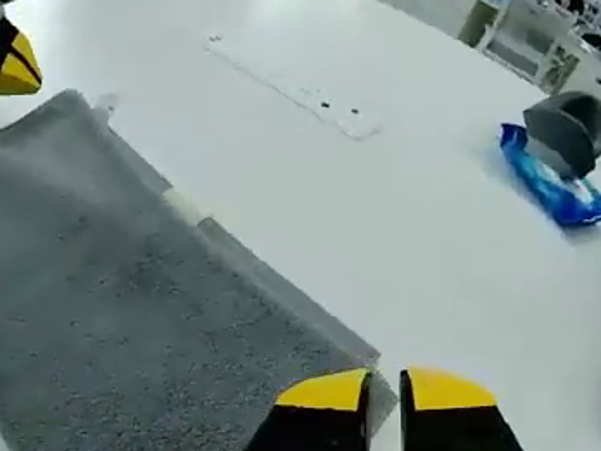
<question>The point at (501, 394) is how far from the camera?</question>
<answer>19.4 cm</answer>
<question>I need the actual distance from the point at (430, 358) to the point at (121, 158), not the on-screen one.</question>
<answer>26.9 cm</answer>
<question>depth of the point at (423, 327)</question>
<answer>22.3 cm</answer>
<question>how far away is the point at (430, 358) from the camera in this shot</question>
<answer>20.7 cm</answer>
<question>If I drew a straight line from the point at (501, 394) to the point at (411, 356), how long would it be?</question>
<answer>6.9 cm</answer>
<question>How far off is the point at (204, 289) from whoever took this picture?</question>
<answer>21.2 cm</answer>
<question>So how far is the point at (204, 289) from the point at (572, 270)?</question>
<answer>33.2 cm</answer>
